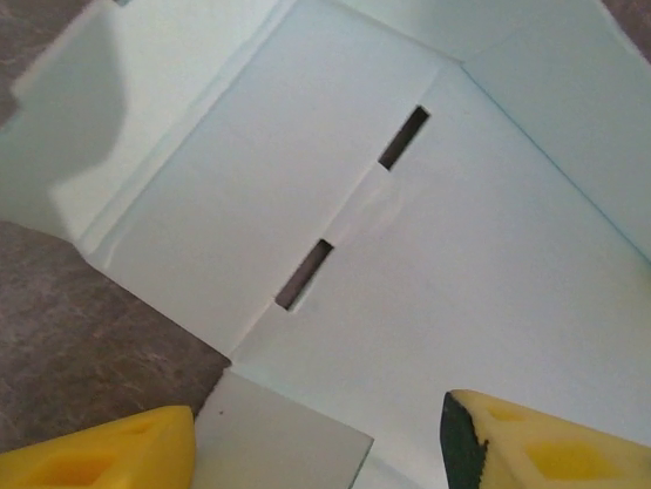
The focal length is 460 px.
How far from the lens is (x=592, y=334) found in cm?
15.1

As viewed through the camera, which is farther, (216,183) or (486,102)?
(486,102)

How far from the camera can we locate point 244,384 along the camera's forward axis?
114mm

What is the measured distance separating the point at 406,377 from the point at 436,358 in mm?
11

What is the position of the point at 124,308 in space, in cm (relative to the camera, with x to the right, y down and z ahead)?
(-4.6, 1.5, 10.3)

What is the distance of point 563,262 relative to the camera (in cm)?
14.8

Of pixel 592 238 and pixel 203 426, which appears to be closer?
pixel 203 426

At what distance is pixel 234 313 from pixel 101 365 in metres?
0.032

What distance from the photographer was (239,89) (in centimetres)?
11.4

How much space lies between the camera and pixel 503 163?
0.463 ft

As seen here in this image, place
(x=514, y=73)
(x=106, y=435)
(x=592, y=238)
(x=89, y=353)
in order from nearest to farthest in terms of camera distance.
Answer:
(x=106, y=435)
(x=89, y=353)
(x=514, y=73)
(x=592, y=238)

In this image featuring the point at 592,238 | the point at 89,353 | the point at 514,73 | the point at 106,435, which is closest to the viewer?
the point at 106,435

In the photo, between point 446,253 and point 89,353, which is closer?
point 89,353

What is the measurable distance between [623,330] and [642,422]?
0.107ft

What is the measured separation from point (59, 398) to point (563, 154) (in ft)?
0.489

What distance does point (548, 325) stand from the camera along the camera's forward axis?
0.146m

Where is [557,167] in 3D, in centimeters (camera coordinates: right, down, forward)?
(7.3, -2.4, 14.6)

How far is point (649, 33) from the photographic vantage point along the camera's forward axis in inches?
6.84

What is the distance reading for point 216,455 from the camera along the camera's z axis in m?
0.096

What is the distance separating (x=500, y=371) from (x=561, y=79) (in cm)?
8.4

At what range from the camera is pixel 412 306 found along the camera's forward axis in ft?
0.430

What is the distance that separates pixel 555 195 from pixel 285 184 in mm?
87

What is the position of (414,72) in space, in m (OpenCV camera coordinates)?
(0.025, -0.049, 0.132)
